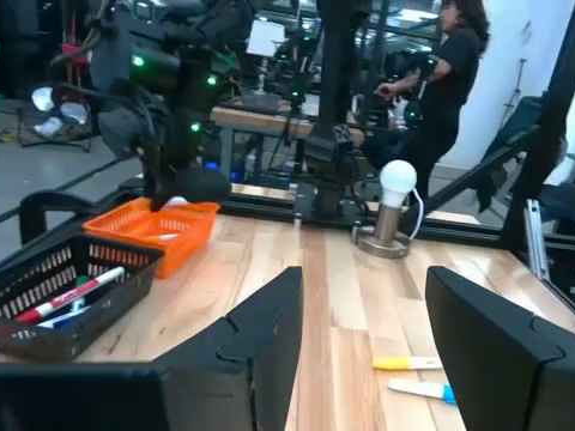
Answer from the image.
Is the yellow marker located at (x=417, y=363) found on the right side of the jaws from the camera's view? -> yep
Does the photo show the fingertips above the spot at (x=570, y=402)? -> yep
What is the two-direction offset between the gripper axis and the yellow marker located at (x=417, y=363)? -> right: 7.7 cm / down: 22.5 cm
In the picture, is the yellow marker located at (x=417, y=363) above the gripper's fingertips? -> nope
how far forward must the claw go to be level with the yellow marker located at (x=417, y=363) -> 23.3 cm
